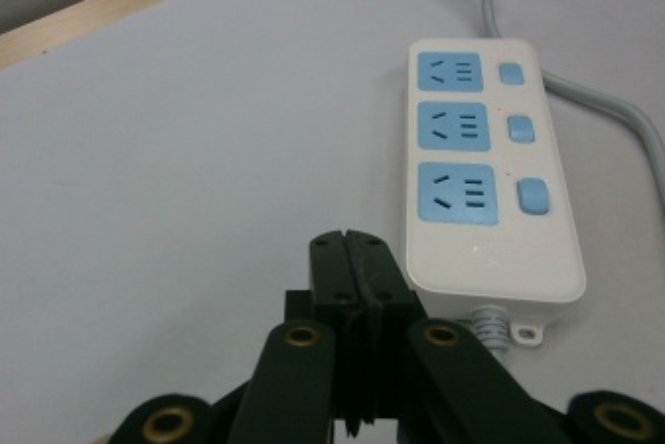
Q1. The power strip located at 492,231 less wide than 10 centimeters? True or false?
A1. True

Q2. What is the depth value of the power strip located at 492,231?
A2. Its depth is about 0.185 meters.

